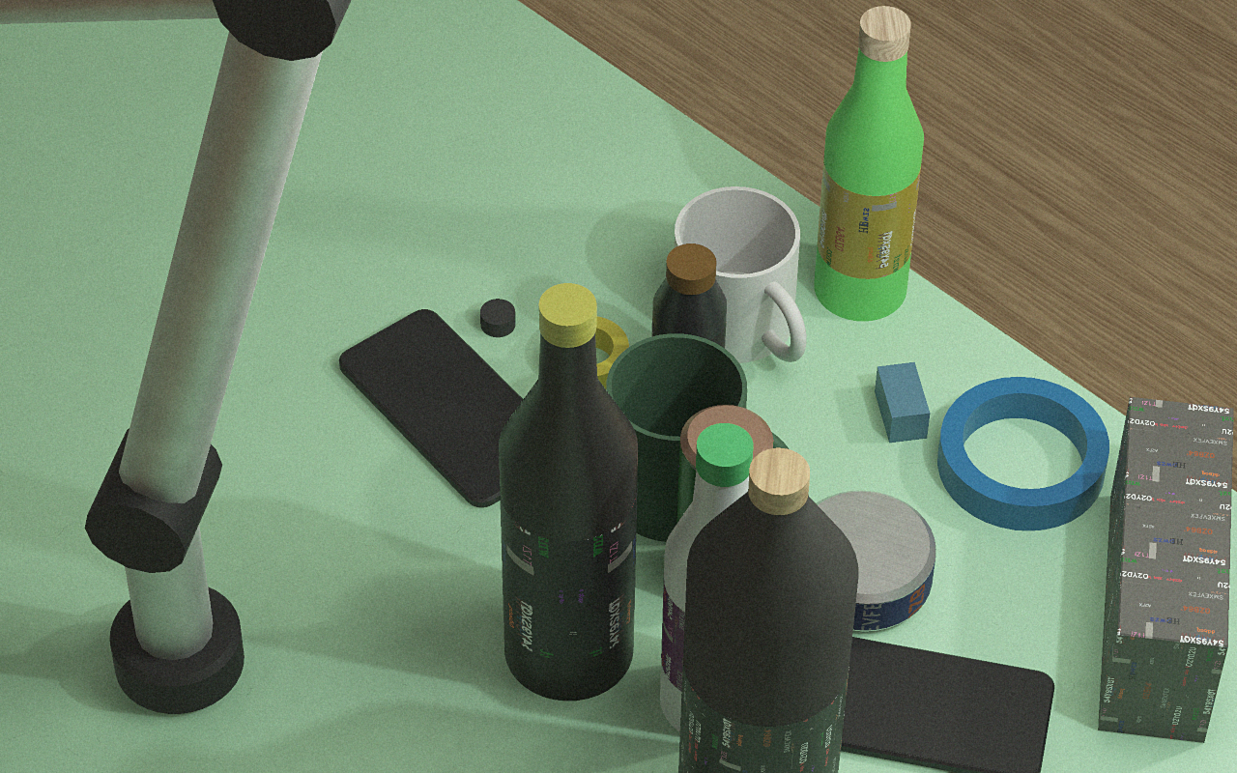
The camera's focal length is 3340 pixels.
Report the point-to-point distance between the bottle located at column 871, row 179 and the cap located at column 498, row 318.
Approximately 0.8 feet
The box located at column 1167, row 570 — depth?
Approximately 6.2 feet
The cap located at column 498, row 318 or point column 1205, row 292: which one is nearer the camera?
The cap located at column 498, row 318
I want to know how far point column 624, row 387 is from the camera.
Approximately 6.6 feet
If I drew a straight line from point column 1084, row 634 to the box located at column 1167, row 570, how long would it be?
Approximately 0.3 feet
